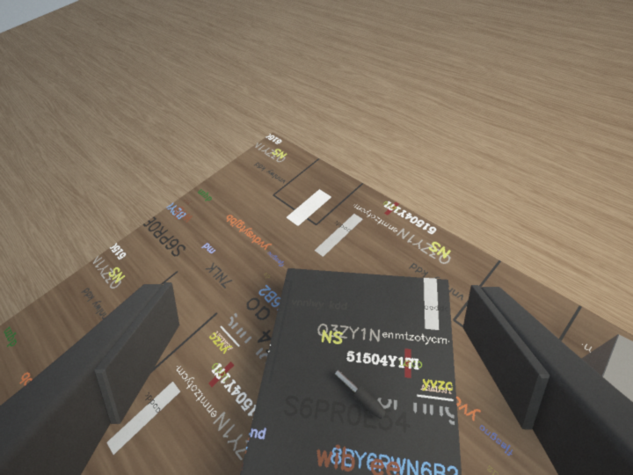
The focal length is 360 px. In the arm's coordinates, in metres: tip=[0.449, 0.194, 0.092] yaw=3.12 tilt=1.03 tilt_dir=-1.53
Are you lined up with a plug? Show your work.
Plug: pixel (363, 397)
Where the gripper would land if lowered vertically: (345, 405)
Offset right in the image ≈ 0.012 m
Offset up in the image ≈ 0.003 m
Image right, in the arm's axes = (cos(yaw), sin(yaw)) = (cos(3.12), sin(3.12)) = (-1.000, 0.022)
Image up, in the arm's axes = (-sin(yaw), cos(yaw)) = (-0.022, -1.000)
Move = offset right × image right + offset up × image up = 0.012 × (-1.000, 0.022) + 0.003 × (-0.022, -1.000) = (-0.012, -0.003) m
Target = tip + move = (0.449, 0.194) + (-0.012, -0.003) = (0.437, 0.191) m
Length of the move = √((-0.012)² + (-0.003)²) = 0.012 m
Lined up (within 0.02 m)? 0.012 < 0.02, so yes
